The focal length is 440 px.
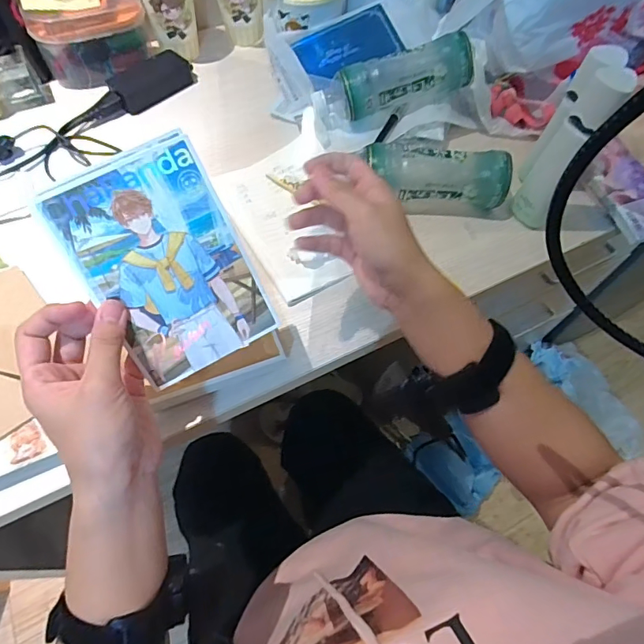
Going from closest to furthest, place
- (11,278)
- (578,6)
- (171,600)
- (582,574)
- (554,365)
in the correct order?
(582,574)
(171,600)
(11,278)
(578,6)
(554,365)

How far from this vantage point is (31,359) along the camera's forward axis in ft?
0.907

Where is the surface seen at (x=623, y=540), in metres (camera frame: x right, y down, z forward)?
(0.172, 0.124, 0.253)

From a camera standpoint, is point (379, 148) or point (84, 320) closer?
point (84, 320)

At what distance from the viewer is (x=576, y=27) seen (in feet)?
1.869

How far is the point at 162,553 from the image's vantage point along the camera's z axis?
298mm

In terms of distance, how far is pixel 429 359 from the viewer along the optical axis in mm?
332

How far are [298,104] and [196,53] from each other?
0.206 meters

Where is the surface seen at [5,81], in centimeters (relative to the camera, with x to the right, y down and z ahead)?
(-42.5, -32.3, 59.6)

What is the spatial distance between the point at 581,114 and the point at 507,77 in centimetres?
25.2

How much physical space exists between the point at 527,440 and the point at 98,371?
0.962ft

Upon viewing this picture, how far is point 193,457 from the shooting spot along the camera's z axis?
0.713 meters

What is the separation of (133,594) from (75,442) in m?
0.105

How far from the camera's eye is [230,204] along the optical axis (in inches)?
21.04

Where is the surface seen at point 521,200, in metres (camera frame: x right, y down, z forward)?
(0.234, -0.142, 0.521)

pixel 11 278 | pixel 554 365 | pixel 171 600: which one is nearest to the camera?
pixel 171 600

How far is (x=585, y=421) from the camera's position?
33.0 centimetres

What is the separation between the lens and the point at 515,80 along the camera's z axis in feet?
2.035

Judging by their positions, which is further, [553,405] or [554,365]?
[554,365]

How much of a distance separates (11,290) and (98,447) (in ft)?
0.904

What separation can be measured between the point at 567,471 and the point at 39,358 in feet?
1.197

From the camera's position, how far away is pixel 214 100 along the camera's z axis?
25.20 inches
